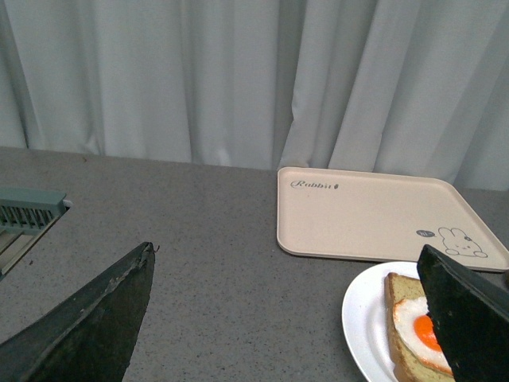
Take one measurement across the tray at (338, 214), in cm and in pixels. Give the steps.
Real span ≈ 38.2 cm
Edge pixels: (278, 209), (486, 226)
Apparent span = sqrt((486 - 278)^2 + (226 - 209)^2) = 209 px
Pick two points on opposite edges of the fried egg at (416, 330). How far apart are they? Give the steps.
Real span ≈ 7.4 cm
Edge pixels: (405, 299), (429, 366)
Apparent span = sqrt((429 - 405)^2 + (366 - 299)^2) = 71 px
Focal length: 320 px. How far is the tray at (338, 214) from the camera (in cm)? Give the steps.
Distance from the camera = focal length * real span / apparent span = 320 * 38.2 / 209 = 58.5 cm
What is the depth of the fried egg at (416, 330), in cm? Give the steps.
Distance from the camera = focal length * real span / apparent span = 320 * 7.4 / 71 = 33.4 cm
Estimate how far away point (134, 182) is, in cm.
63.6
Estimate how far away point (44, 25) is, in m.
0.576
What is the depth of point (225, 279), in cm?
43.9
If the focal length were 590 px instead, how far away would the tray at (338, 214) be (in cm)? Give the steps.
Distance from the camera = focal length * real span / apparent span = 590 * 38.2 / 209 = 107.8 cm
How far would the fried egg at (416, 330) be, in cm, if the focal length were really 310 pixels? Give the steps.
Distance from the camera = focal length * real span / apparent span = 310 * 7.4 / 71 = 32.3 cm
